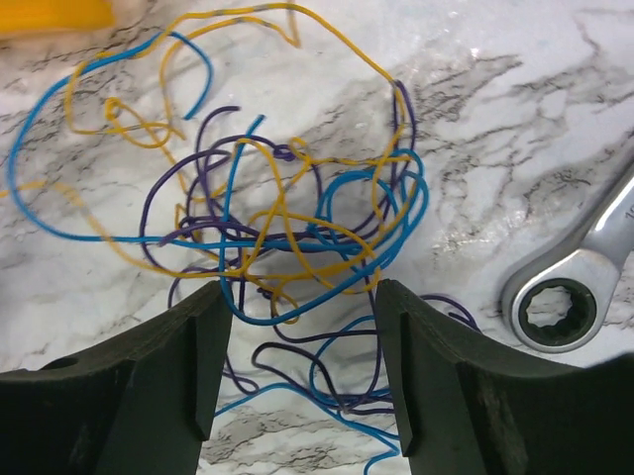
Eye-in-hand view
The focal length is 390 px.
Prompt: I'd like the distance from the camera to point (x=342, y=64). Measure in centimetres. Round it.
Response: Estimated at 15 centimetres.

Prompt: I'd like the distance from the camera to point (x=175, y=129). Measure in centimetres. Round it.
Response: Estimated at 16 centimetres.

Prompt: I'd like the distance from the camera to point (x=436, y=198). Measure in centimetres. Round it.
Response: Estimated at 16 centimetres.

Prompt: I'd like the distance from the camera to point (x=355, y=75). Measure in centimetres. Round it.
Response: Estimated at 15 centimetres.

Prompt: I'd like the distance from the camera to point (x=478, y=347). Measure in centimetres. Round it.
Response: Estimated at 8 centimetres.

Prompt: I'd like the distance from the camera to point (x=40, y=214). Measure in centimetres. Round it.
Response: Estimated at 18 centimetres.

